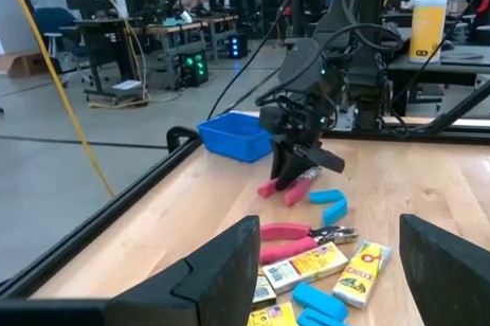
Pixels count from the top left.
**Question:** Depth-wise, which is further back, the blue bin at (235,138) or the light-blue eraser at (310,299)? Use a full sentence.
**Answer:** Between the blue bin at (235,138) and the light-blue eraser at (310,299), the greater distance from the camera belongs to the blue bin.

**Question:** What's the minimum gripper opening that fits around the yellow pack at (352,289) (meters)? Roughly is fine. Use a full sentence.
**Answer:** The true width of the yellow pack at (352,289) is 0.03 meters.

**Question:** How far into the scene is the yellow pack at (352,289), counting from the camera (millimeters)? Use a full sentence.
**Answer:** The yellow pack at (352,289) lies at roughly 345 millimeters from the camera.

